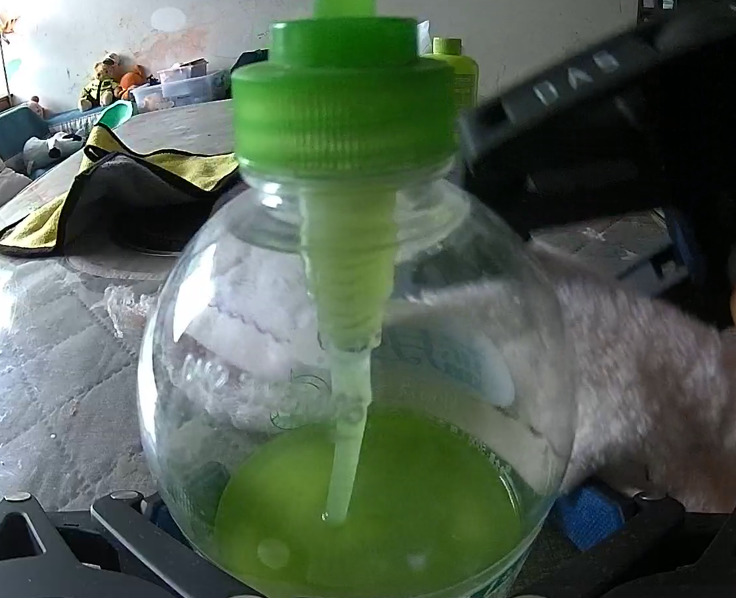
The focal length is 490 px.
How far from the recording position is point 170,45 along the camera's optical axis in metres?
2.201

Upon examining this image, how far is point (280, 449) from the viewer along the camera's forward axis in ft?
0.268

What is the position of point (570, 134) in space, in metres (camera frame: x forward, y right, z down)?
(0.110, 0.050, -0.042)

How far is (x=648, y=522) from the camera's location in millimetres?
75

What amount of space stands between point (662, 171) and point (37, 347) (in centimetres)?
29.8

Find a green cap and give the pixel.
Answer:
[344, 104]

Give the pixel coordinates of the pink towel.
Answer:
[669, 386]

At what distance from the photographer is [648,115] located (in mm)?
103

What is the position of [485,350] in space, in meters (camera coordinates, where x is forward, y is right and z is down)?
(0.086, 0.021, 0.009)

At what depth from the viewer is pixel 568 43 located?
222.0 centimetres

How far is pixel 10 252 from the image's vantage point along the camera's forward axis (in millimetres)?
351

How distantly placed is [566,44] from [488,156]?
2700 mm

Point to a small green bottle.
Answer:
(461, 68)

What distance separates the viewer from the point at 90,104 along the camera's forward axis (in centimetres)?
222.7

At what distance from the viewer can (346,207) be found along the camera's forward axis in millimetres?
80

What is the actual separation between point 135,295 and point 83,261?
0.091 meters

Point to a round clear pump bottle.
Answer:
[268, 360]

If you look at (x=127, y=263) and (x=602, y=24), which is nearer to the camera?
(x=127, y=263)

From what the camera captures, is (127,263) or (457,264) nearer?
(457,264)

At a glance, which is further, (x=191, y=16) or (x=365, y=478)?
(x=191, y=16)
